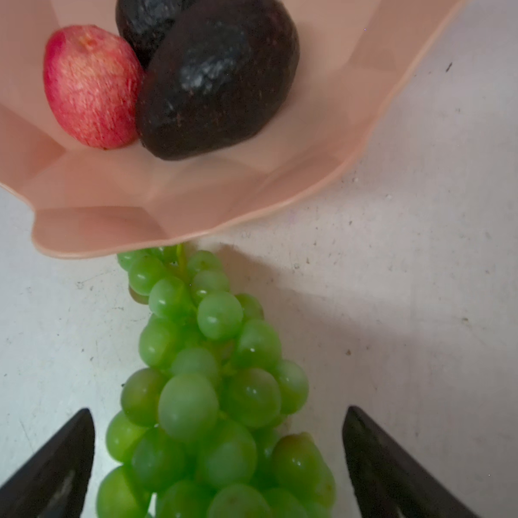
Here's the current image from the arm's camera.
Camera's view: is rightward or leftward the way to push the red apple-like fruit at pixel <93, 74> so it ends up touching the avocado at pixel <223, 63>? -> Rightward.
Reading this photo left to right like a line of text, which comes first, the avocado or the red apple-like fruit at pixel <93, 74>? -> The red apple-like fruit.
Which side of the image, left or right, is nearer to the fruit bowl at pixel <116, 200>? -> Left.
